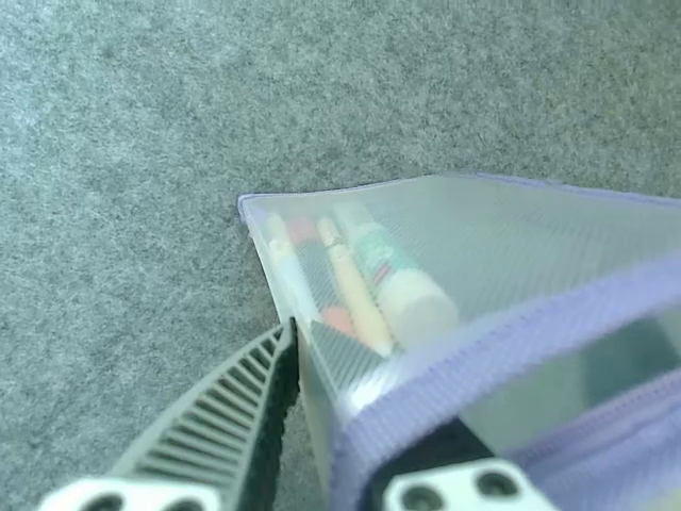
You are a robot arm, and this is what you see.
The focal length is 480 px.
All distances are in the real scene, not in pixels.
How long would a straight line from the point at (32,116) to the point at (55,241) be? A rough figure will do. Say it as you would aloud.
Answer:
sixty-four millimetres
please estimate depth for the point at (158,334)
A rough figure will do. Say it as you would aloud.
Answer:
two hundred fifty-five millimetres
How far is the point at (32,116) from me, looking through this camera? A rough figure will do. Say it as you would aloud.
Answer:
two hundred forty-two millimetres
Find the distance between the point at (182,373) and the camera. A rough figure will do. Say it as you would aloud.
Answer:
two hundred fifty-seven millimetres
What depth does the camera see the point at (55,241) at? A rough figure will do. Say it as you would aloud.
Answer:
two hundred forty-four millimetres
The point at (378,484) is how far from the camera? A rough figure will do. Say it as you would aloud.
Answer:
eighty millimetres
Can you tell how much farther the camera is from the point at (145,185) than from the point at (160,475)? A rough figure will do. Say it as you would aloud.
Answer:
one hundred seventy-six millimetres
